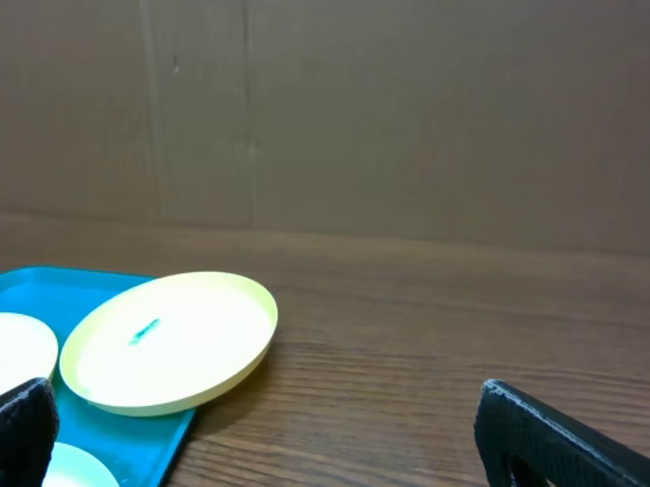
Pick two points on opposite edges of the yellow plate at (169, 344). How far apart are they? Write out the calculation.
Real size ≈ 17.9 cm
Edge pixels: (63, 380), (276, 309)
Size in the image = sqrt((276 - 63)^2 + (380 - 309)^2) = 225 px
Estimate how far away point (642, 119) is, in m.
0.485
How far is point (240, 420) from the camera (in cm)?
32.6
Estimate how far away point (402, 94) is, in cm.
53.6
